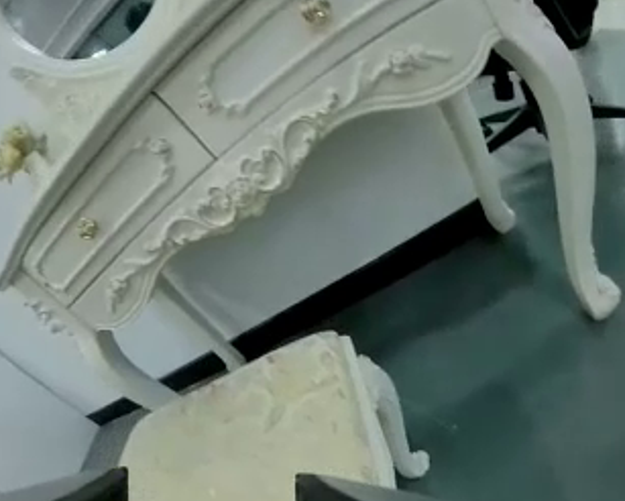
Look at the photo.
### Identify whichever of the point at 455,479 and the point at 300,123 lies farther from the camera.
Looks like the point at 455,479.

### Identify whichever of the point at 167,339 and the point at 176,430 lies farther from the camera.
Looks like the point at 167,339.

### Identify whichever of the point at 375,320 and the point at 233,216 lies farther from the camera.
Looks like the point at 375,320.

